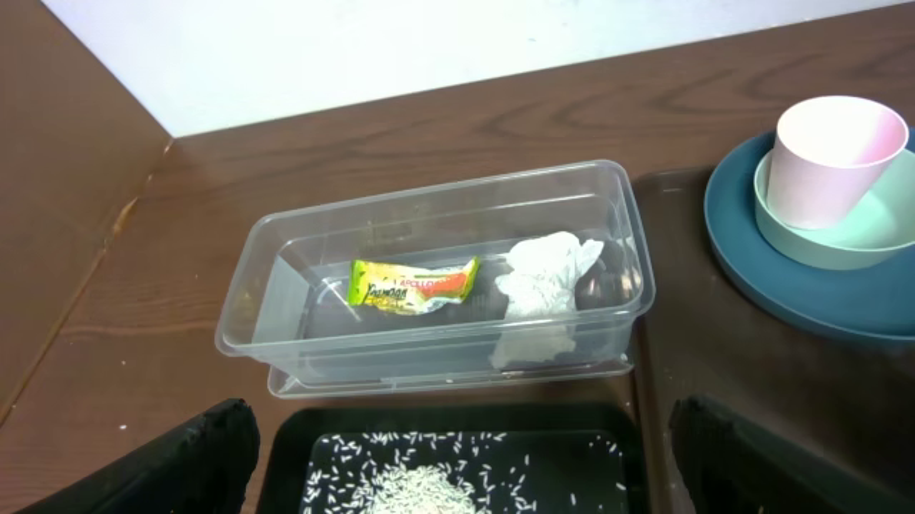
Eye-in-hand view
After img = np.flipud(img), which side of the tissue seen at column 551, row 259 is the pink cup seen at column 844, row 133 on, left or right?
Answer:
Right
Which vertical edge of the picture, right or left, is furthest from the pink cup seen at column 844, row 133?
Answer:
Left
